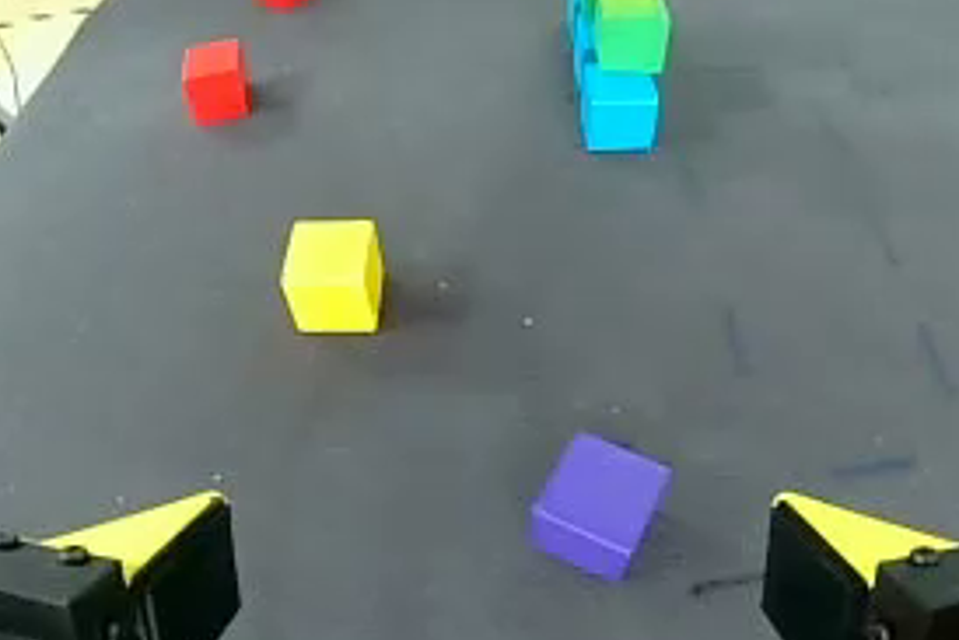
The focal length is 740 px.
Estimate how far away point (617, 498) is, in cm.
19.2
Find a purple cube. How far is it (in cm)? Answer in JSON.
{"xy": [600, 498], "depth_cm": 19.3}
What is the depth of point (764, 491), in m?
0.22
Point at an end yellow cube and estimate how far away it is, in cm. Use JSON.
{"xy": [337, 274], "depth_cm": 24.8}
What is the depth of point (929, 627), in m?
0.06
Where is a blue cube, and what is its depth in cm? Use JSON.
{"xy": [617, 99], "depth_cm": 31.9}
